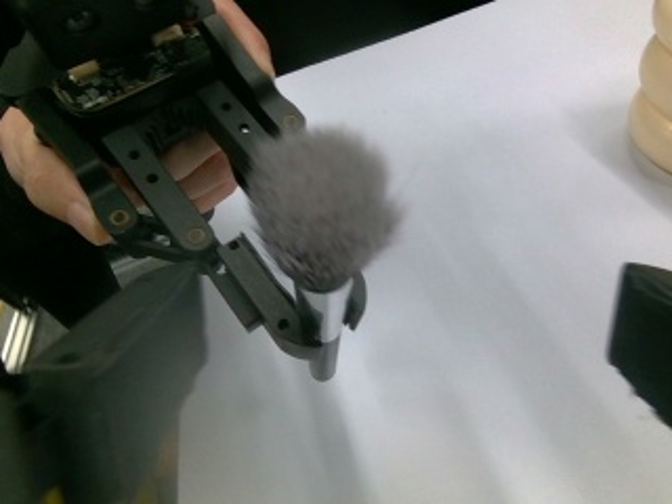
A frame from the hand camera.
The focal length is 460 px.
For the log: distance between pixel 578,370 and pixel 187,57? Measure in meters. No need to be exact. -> 0.21 meters
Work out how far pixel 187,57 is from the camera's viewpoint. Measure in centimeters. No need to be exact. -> 15 centimeters
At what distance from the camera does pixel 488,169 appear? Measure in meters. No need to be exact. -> 0.30 meters
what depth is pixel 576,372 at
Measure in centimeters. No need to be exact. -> 20 centimeters
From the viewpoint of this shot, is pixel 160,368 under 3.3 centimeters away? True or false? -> False
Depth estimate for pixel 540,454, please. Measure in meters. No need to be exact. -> 0.19 meters
